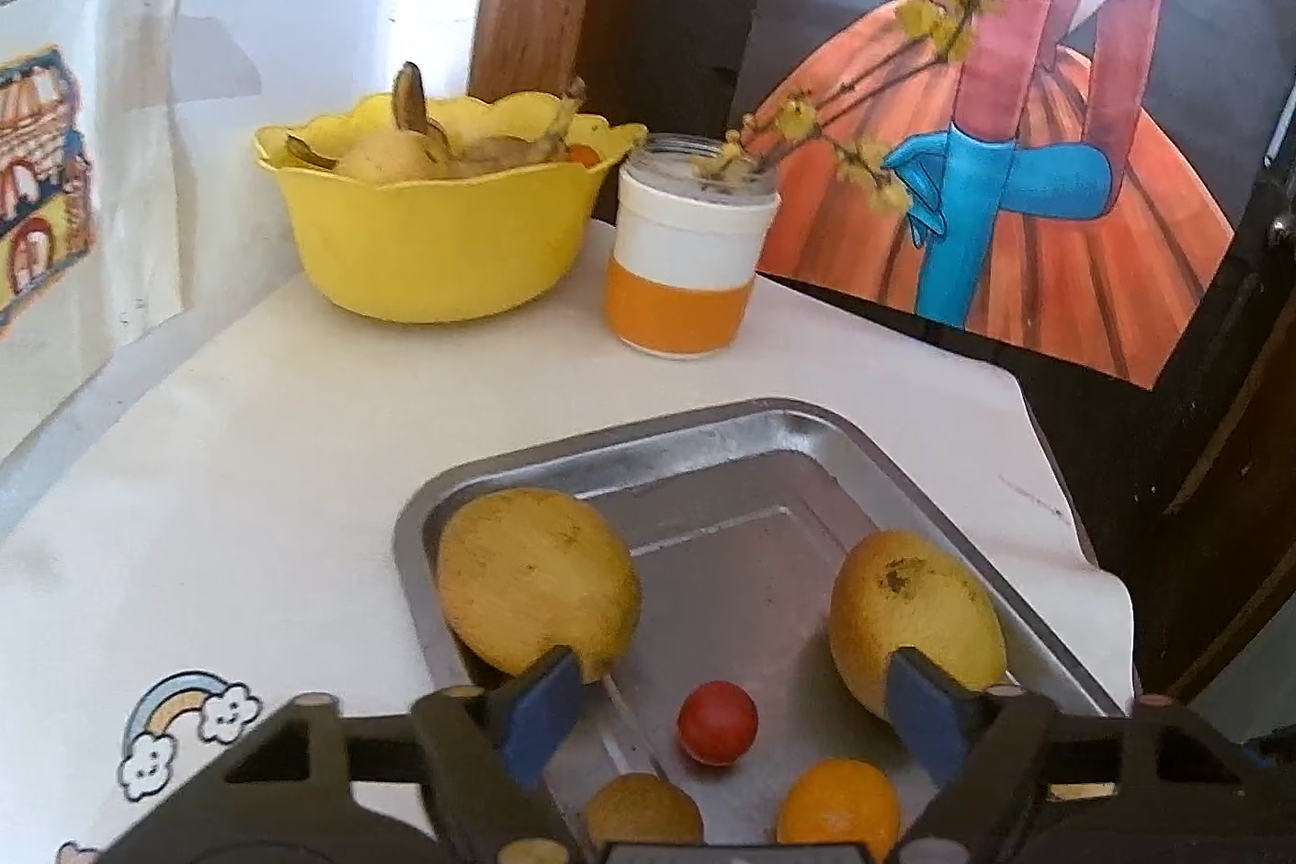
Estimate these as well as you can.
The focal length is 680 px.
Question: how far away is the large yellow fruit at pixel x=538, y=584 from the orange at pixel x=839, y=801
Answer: ~9.6 cm.

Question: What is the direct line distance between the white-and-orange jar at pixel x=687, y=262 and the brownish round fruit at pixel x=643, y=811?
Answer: ~25.5 cm.

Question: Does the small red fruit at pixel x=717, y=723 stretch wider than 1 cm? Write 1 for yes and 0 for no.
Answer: 1

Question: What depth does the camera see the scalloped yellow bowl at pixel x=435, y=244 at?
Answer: ~27.6 cm.

